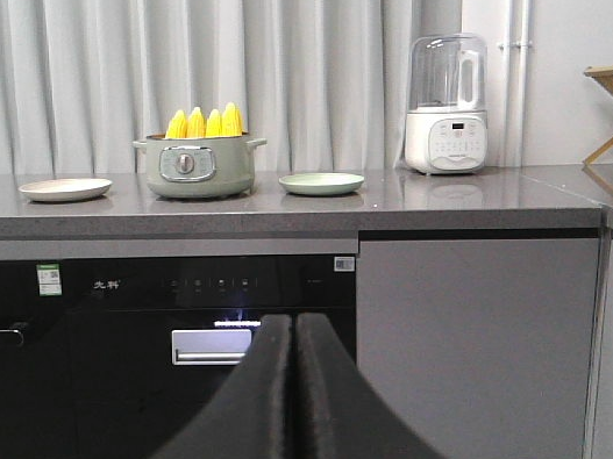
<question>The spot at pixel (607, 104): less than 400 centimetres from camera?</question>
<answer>yes</answer>
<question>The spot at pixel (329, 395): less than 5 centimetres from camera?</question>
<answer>no</answer>
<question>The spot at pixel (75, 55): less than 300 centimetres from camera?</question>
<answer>yes</answer>
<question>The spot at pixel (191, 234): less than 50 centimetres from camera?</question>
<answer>no</answer>
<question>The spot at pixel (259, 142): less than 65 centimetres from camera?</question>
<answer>no</answer>
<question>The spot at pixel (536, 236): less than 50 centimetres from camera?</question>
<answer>no</answer>
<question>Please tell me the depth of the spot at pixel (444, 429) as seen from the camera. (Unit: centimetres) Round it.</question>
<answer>115 centimetres</answer>
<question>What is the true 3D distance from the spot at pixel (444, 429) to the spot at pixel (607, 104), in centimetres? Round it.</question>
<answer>107 centimetres</answer>
